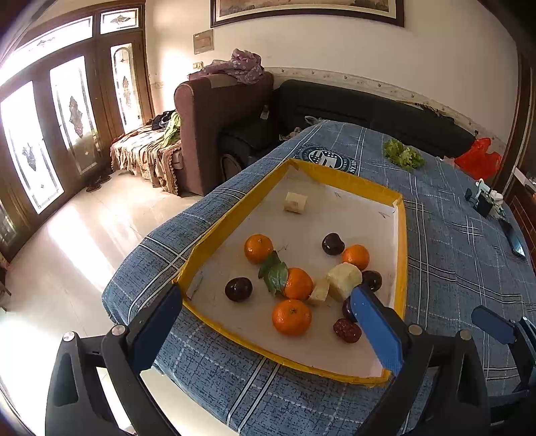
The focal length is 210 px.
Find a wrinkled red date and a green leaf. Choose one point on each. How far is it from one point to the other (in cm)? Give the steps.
Wrinkled red date: at (347, 330), depth ≈ 17.2 cm
Green leaf: at (272, 259), depth ≈ 23.1 cm
Difference across the image ≈ 9.7 cm
Depth difference = 23.1 - 17.2 = 5.9 cm
Distance = sqrt(difference across the image^2 + depth difference^2) = sqrt(9.7^2 + 5.9^2) = 11.4 cm
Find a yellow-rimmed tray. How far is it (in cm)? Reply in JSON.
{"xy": [365, 212], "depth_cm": 32.8}
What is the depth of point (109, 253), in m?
1.178
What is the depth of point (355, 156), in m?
0.491
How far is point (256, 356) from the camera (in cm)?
16.3
